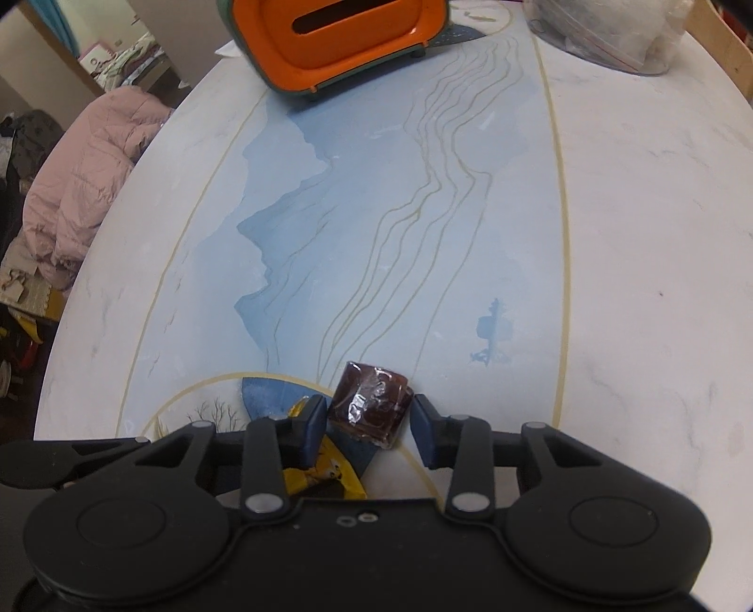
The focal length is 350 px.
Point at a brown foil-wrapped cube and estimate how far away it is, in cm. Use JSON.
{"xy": [370, 411], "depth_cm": 14.1}
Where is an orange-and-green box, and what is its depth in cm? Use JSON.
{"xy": [349, 36], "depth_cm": 22.8}
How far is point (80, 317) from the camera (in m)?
0.279
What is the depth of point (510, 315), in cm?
17.4
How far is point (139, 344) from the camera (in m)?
0.238
